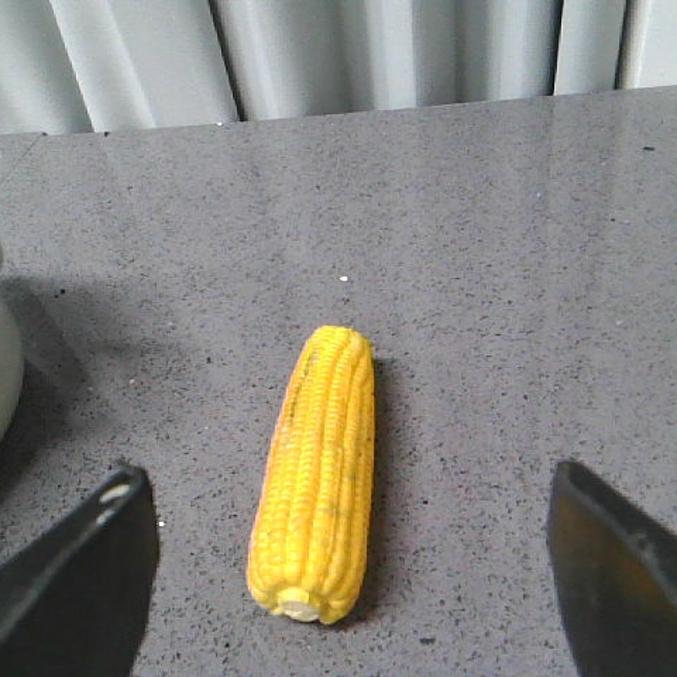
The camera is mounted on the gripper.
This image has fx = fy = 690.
Counting only the direction the gripper points, the corn is ahead of the jaw tips by 16.2 centimeters.
The side-to-side move that centers the gripper on the corn is 1.2 centimeters to the left.
